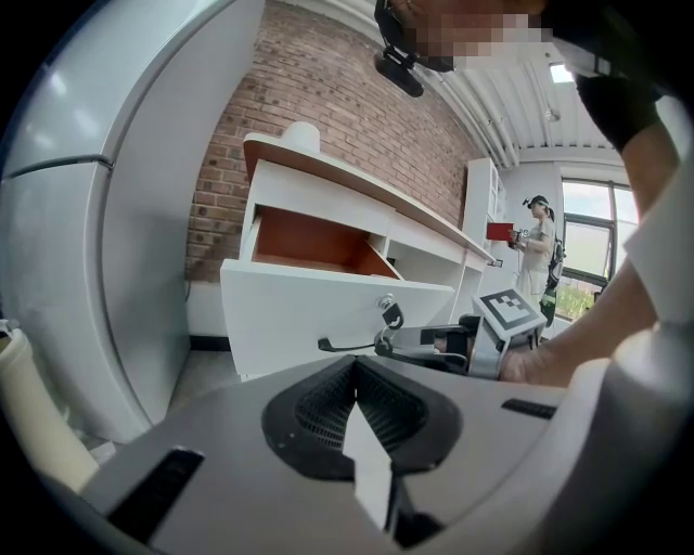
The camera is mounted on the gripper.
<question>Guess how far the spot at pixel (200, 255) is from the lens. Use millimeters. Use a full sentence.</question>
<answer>The spot at pixel (200, 255) lies at roughly 597 millimeters from the camera.</answer>
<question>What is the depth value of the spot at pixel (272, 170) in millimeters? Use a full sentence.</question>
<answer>Seen from the camera, the spot at pixel (272, 170) lies at a depth of 243 millimeters.</answer>
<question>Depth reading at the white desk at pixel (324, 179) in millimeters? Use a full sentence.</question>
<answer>As far as I can tell, the white desk at pixel (324, 179) is 292 millimeters from the camera.</answer>
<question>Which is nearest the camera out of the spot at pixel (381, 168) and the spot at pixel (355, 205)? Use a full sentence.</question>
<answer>Looking at the spot at pixel (381, 168) and the spot at pixel (355, 205), the camera sits closer to the spot at pixel (355, 205).</answer>
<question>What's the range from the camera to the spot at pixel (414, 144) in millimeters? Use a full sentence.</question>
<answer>The z-distance from the camera to the spot at pixel (414, 144) is 1040 millimeters.</answer>
